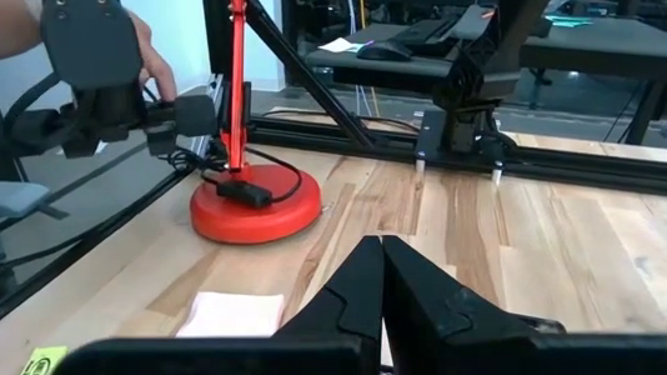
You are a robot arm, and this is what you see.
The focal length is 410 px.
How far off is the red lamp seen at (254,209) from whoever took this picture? 43 centimeters
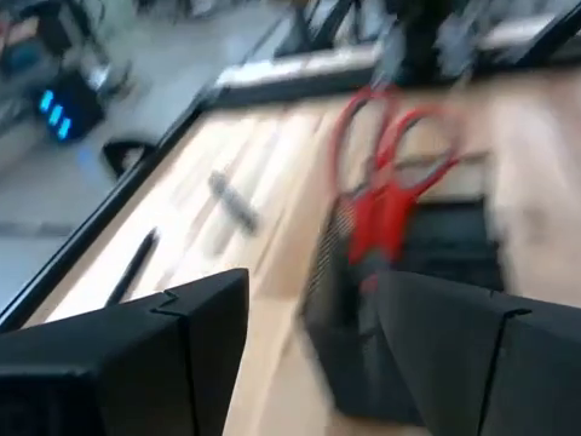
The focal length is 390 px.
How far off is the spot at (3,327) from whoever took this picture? 36 centimeters
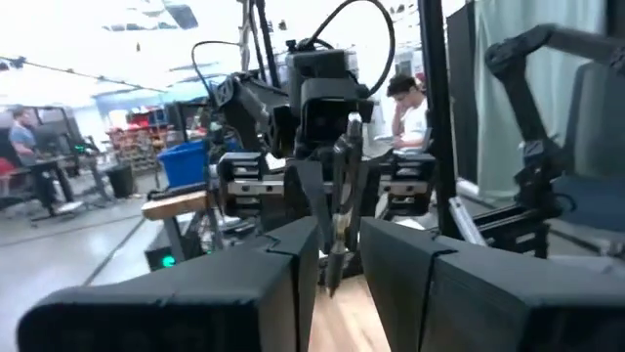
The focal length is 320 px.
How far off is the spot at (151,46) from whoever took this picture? 449 centimeters
